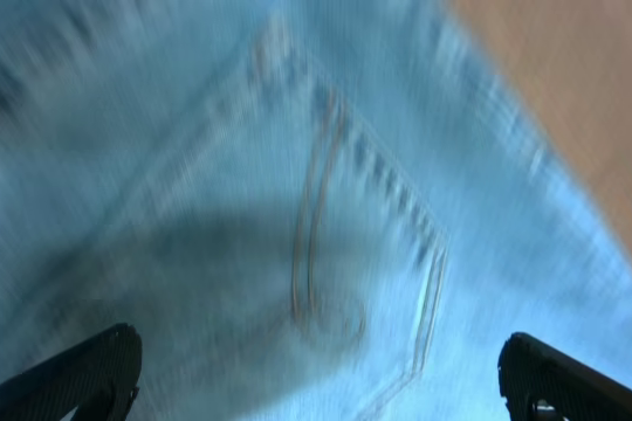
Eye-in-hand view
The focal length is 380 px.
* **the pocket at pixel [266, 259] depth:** 6.2 inches.
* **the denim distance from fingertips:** 3.0 inches.
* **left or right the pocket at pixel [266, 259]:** Left.
